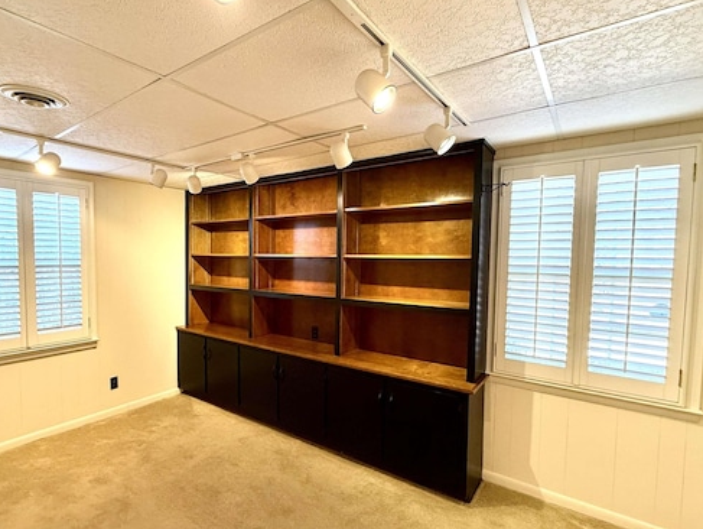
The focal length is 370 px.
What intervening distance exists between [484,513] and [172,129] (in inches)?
122

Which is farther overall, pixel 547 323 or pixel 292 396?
pixel 292 396

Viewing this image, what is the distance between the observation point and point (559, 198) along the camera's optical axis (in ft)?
8.49

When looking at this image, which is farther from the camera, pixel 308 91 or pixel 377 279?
pixel 377 279

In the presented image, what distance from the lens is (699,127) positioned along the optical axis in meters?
2.28

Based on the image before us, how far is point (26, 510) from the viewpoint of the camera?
212cm

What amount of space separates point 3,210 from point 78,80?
2060 millimetres

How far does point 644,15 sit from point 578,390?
6.87 feet

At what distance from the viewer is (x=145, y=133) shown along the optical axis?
7.41ft

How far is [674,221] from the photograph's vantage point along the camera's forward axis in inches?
90.7

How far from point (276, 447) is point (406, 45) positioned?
3035mm

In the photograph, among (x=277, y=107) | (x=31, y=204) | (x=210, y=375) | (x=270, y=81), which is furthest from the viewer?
(x=210, y=375)

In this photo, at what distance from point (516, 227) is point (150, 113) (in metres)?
2.41

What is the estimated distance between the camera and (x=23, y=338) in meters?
2.89

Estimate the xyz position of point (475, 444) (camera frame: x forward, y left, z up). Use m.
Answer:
(2.68, -0.85, -1.27)

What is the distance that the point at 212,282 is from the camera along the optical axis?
442 cm

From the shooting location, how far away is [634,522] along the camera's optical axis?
7.87 ft

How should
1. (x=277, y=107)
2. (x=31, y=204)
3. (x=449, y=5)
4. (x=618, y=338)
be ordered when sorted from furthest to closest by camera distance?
(x=31, y=204)
(x=618, y=338)
(x=277, y=107)
(x=449, y=5)

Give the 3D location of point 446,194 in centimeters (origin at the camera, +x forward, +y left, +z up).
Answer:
(297, -71, 53)

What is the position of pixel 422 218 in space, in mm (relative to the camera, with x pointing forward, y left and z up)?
(3080, -544, 358)

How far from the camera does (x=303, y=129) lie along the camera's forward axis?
228 cm

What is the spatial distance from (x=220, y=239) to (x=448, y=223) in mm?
2744
